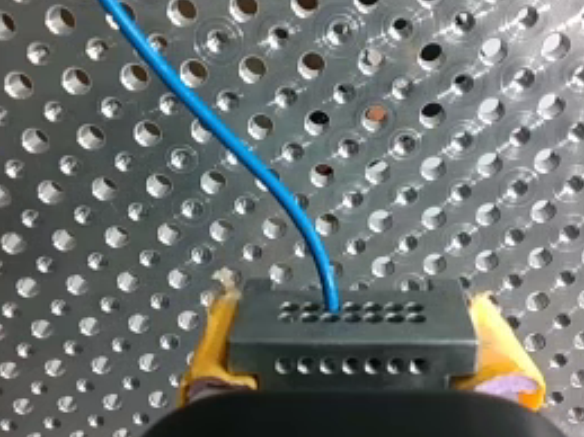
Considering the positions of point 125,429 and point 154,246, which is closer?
point 154,246

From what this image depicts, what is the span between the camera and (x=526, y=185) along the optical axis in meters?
0.242

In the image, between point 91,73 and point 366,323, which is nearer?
point 366,323

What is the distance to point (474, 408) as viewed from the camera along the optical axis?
0.262 ft

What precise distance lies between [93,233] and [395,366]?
0.180 metres

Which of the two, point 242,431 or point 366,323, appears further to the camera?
point 366,323

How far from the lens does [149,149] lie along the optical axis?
0.810 feet

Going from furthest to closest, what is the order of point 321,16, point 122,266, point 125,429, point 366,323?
point 125,429 → point 122,266 → point 321,16 → point 366,323

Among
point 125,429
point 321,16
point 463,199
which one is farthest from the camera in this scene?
point 125,429

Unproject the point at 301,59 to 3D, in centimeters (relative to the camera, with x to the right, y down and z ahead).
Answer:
(0.3, -5.3, 22.8)

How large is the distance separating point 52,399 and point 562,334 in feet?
0.719

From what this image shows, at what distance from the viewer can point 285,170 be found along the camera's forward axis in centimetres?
24.6

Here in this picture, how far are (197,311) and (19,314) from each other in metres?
0.073

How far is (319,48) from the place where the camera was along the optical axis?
0.225 m

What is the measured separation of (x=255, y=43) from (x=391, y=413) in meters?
0.169

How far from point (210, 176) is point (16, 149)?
0.068m

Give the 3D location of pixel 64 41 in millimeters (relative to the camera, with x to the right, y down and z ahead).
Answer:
(-75, -58, 232)

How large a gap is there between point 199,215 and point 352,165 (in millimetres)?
61

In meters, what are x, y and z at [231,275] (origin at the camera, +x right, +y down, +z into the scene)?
(-0.024, 0.023, 0.269)

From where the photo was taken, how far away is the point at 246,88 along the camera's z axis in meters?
0.234

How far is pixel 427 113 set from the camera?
0.231 m

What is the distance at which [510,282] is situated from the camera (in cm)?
26.3

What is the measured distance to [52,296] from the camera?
0.279m
